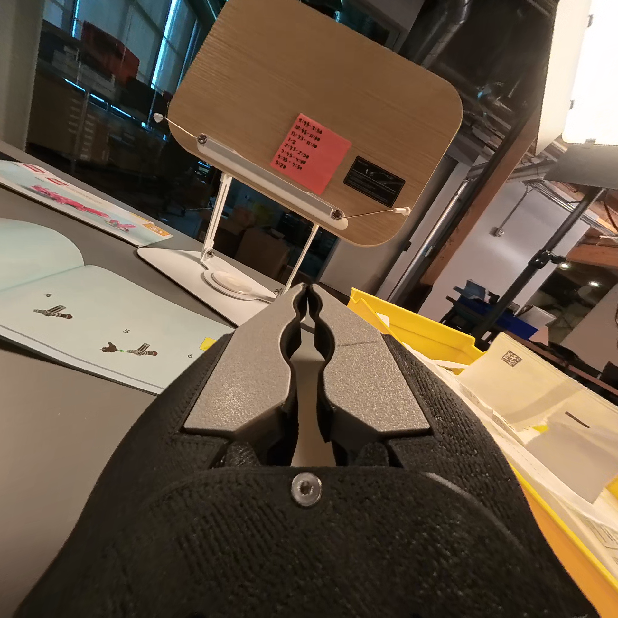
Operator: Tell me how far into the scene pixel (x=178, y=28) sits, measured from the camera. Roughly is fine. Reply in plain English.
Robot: The range from the camera to pixel (x=178, y=28) is 409 centimeters.
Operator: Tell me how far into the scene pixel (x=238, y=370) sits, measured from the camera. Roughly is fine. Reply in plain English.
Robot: The range from the camera to pixel (x=238, y=370) is 8 centimeters.
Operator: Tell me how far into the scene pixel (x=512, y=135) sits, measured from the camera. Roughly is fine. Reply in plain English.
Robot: The range from the camera to pixel (x=512, y=135) is 235 centimeters.
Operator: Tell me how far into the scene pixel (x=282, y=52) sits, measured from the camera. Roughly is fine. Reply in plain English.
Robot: The range from the camera to pixel (x=282, y=52) is 33 centimeters.
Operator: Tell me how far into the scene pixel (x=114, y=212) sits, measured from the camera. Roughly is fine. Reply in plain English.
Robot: The range from the camera to pixel (x=114, y=212) is 43 centimeters.
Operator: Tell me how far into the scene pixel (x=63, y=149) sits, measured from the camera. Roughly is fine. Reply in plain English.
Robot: The range from the camera to pixel (x=63, y=149) is 276 centimeters.
